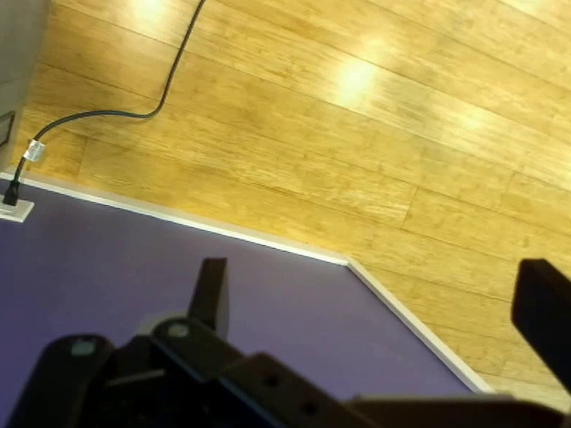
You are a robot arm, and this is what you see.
Question: Range to the spot at pixel (212, 233)?
Answer: 1.35 meters.

Question: Does the spot at pixel (315, 413) appear deeper in the image than the spot at pixel (310, 260)? Return a boolean.
Answer: False

Question: Estimate the true distance between the spot at pixel (305, 33) and the spot at pixel (315, 413).
Answer: I'd say 1.38 meters.

Question: Say which is more distant from the camera: the spot at pixel (568, 35) or the spot at pixel (396, 315).
Answer: The spot at pixel (568, 35) is the farther one.

Question: Checking: how far is the spot at pixel (379, 52) from my camera right now?
Answer: 1.45 meters or so.

Question: the spot at pixel (305, 33) further than 0.77 meters from cam
Return a boolean.
Answer: True

Question: Estimate, in the real 3D scene, the distance from the spot at pixel (310, 260) to the spot at pixel (396, 315).
Answer: Close to 0.31 meters.

